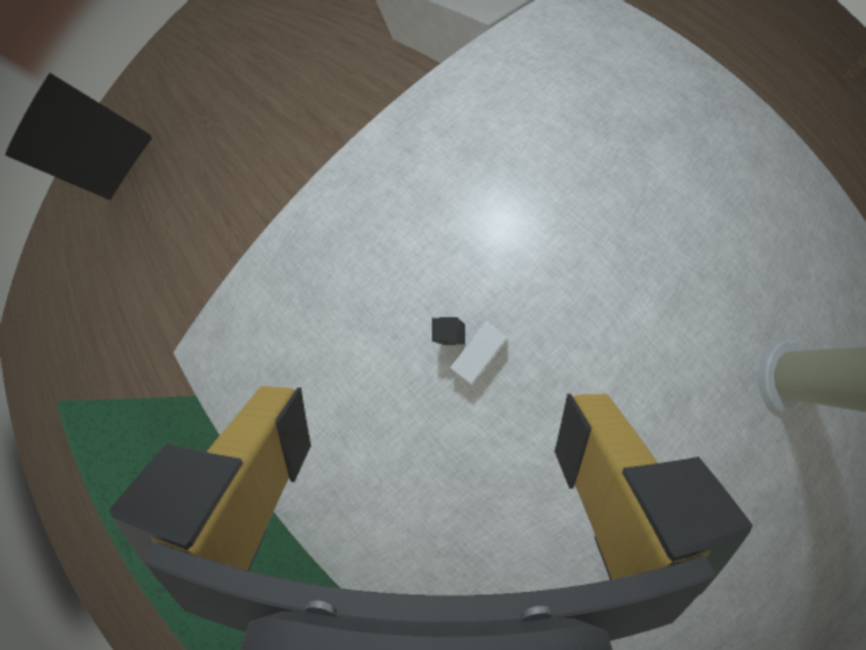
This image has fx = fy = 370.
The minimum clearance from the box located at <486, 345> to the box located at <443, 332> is 7 mm.
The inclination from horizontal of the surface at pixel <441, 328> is 0 deg.
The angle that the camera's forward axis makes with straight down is 14 deg.
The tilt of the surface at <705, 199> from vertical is 90 deg.
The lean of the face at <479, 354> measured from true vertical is 90 deg.
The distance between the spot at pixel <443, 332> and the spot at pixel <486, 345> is 48 mm.
